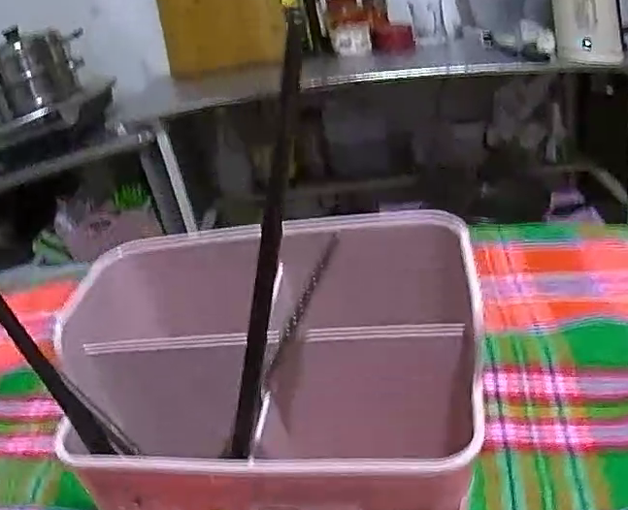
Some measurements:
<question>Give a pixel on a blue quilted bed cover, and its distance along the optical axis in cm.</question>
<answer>no blue quilted bed cover in this image</answer>
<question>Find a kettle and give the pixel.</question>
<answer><591, 8></answer>
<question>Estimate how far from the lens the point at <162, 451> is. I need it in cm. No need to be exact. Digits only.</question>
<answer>23</answer>
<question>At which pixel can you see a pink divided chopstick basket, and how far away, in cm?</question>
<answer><421, 497>, 17 cm</answer>
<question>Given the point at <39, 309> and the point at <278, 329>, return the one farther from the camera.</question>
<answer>point at <39, 309></answer>
